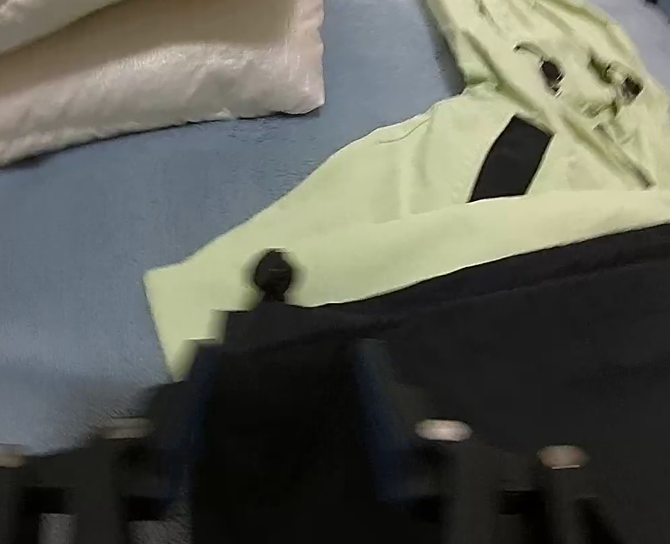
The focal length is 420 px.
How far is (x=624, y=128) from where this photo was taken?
22.3 centimetres

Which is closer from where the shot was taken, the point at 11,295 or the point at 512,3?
the point at 11,295

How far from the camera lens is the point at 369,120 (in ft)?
0.621

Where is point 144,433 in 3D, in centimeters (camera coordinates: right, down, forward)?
(-3.7, 3.3, 7.2)

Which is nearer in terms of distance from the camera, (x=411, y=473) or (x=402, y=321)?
(x=411, y=473)

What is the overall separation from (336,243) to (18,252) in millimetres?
128

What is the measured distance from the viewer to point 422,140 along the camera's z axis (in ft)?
0.554

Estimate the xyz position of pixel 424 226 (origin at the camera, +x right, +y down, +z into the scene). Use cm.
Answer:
(3.2, -1.6, 14.5)

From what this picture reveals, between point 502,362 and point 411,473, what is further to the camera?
point 502,362

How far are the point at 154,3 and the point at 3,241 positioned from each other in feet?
0.395

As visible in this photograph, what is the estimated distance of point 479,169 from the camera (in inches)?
6.56

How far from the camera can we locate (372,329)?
127 mm

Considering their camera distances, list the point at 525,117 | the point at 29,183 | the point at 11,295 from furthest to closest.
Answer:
the point at 525,117 → the point at 29,183 → the point at 11,295

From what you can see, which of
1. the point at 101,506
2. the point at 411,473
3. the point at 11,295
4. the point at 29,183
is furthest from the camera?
the point at 29,183

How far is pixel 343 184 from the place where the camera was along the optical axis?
156 mm

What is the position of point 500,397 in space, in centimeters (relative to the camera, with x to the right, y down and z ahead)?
(6.3, 4.7, 14.1)

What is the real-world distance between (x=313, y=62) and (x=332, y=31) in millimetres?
82

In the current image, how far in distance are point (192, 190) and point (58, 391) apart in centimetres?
9.3

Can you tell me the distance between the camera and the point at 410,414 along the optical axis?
0.279ft

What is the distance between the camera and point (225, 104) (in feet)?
0.539

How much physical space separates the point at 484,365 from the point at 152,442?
0.116 m

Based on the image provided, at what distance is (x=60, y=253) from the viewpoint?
134 mm

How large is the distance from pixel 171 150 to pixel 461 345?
0.142 meters
